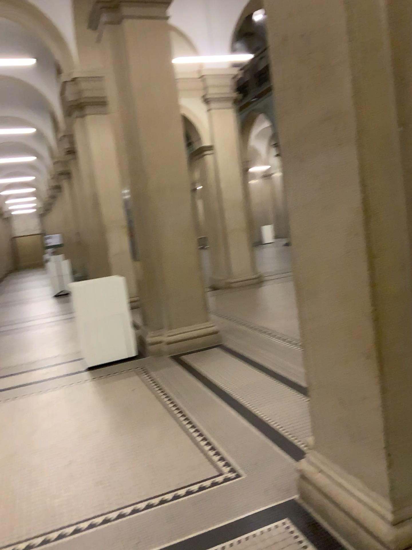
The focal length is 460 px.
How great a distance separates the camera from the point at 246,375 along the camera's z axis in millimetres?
4398

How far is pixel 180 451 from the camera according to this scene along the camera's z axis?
3098mm

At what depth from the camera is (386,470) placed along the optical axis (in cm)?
185

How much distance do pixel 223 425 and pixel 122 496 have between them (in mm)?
969

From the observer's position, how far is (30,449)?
3.43 m

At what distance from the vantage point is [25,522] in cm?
253

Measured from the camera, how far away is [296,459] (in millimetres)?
2818

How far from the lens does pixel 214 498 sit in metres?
2.52

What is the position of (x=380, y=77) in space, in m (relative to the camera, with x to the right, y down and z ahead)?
(0.65, -0.74, 1.72)

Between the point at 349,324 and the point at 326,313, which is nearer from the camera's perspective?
the point at 349,324

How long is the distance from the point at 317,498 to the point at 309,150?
1653mm

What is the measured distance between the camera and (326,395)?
214cm

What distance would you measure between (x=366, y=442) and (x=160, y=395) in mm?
2536

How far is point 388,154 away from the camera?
175 cm

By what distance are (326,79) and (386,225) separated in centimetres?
62

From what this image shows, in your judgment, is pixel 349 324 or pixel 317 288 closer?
pixel 349 324

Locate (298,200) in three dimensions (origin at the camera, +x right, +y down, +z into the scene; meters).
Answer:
(0.42, -0.34, 2.10)

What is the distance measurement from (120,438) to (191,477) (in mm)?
858

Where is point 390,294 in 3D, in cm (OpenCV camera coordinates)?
(71, 8, 175)

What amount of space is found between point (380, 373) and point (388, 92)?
108 cm
